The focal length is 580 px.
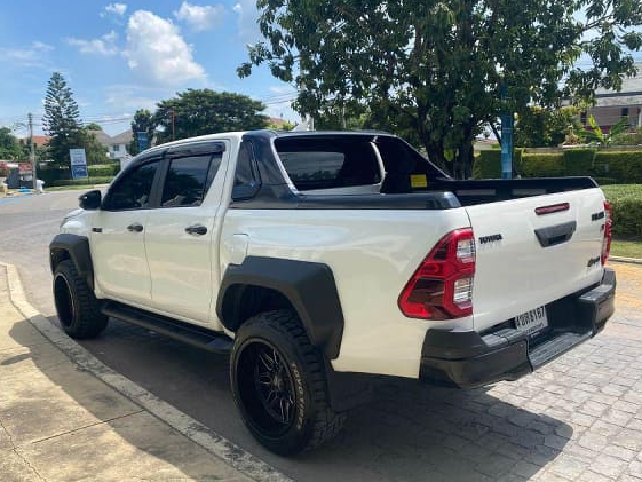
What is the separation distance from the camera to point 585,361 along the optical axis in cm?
485

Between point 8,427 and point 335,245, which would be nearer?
point 335,245

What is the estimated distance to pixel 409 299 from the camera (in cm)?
279

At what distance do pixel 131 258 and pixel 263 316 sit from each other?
1944 mm

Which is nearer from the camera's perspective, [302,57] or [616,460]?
[616,460]

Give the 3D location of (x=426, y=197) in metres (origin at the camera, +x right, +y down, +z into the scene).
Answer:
(0.50, -0.20, 2.75)

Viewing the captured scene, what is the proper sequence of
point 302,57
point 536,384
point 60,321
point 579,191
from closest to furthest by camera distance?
point 579,191 → point 536,384 → point 60,321 → point 302,57

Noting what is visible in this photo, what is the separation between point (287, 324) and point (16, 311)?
5214mm

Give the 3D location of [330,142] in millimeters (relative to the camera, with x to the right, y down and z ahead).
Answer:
(69, -746, 4443)

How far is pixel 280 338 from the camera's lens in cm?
322

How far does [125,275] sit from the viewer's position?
16.4 feet

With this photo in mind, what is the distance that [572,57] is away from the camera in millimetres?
8630

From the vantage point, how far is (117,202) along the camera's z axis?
206 inches

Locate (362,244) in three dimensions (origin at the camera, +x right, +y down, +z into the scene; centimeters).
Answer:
(21, 2, 294)

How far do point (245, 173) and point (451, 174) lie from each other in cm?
653

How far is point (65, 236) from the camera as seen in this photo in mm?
5816

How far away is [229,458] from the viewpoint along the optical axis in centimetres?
338

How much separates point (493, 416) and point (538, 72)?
5944mm

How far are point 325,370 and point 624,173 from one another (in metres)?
23.3

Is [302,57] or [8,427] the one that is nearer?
[8,427]

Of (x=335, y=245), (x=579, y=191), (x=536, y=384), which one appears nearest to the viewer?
(x=335, y=245)

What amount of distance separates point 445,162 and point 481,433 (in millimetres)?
6514

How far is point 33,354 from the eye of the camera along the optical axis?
539 centimetres
